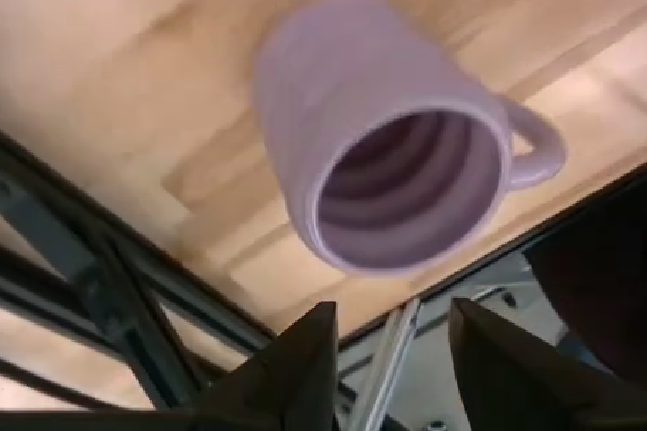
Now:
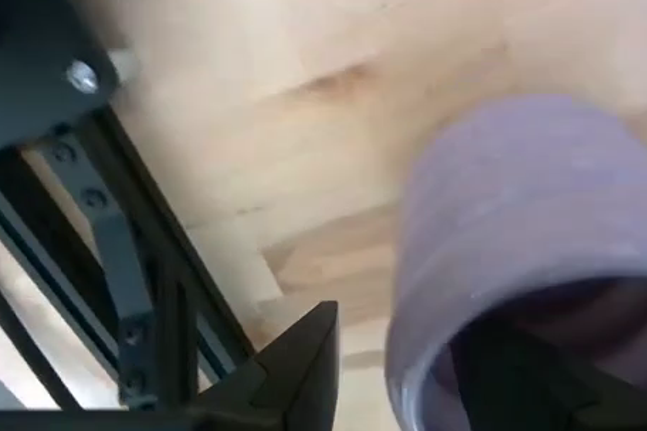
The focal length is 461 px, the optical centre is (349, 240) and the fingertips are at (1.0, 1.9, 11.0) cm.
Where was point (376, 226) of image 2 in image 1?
[247, 128]
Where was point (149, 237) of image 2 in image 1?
[60, 206]
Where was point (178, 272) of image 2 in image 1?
[100, 228]
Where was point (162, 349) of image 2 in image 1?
[124, 293]
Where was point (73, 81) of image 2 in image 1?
out of view
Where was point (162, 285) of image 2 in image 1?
[95, 244]
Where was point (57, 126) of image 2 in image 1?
out of view
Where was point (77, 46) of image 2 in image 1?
out of view
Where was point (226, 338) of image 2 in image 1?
[160, 266]
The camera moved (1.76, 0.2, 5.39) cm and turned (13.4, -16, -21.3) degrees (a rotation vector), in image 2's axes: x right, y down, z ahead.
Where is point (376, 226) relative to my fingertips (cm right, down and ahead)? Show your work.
In image 1: (247, 128)
Lens distortion: small
With the camera's turn undone = (247, 128) rotated by (-13.4, 16, 21.3) degrees = (402, 232)
Shift in x = 402 − 376 = 26 px
Pixels from centre = 402 − 349 = 53 px
Depth = (focal length × move right − pixels from centre × move ahead) / shift = (461 × 1.76 − 53 × 5.39) / 26 = (811.36 − 285.67) / 26 = 525.69 / 26 = 20.2 cm
Right of the camera = (x − centre x) × depth / focal length = (376 − 349) × 20.2 / 461 = 1.2 cm
Down from the camera = (y − centre y) × depth / focal length = (226 − 240) × 20.2 / 461 = -0.6 cm
Offset = (right, down, depth) − fingertips = (1.2, -0.6, 20.2) − (1.0, 1.9, 11.0) = (0.2, -2.5, 9.2) cm
Is that point where the fingertips would close? no
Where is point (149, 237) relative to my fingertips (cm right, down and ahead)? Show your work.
In image 1: (60, 206)
Lens distortion: small
With the camera's turn undone = (60, 206) rotated by (-13.4, 16, 21.3) degrees = (225, 242)
Shift in x = 225 − 149 = 76 px
Pixels from centre = 225 − 349 = -124 px
Depth = (focal length × move right − pixels from centre × move ahead) / shift = (461 × 1.76 − (-124) × 5.39) / 76 = (811.36 − (-668.36)) / 76 = 1479.72 / 76 = 19.5 cm
Right of the camera = (x − centre x) × depth / focal length = (149 − 349) × 19.5 / 461 = -8.5 cm
Down from the camera = (y − centre y) × depth / focal length = (237 − 240) × 19.5 / 461 = -0.1 cm
Offset = (right, down, depth) − fingertips = (-8.5, -0.1, 19.5) − (1.0, 1.9, 11.0) = (-9.5, -2.0, 8.5) cm
Is that point where the fingertips would close? no
